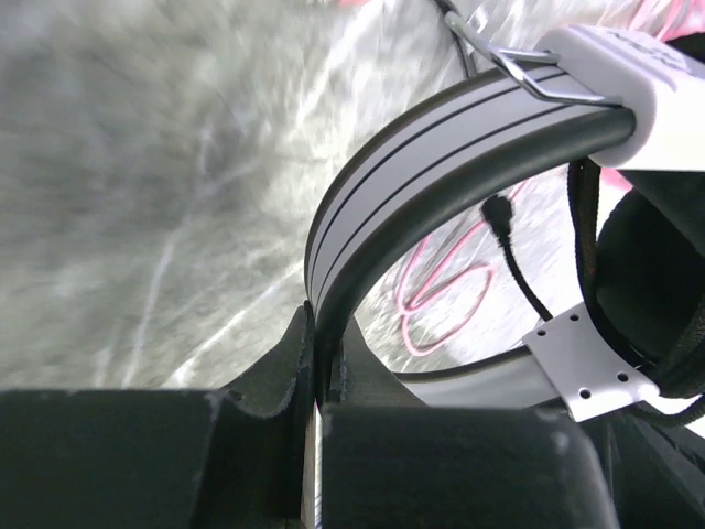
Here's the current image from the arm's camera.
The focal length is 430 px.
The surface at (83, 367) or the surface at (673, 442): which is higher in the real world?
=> surface at (673, 442)
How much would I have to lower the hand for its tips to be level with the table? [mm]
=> 65
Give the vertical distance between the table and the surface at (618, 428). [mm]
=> 156
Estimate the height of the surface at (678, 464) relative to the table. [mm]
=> 179
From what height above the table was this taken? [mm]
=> 140
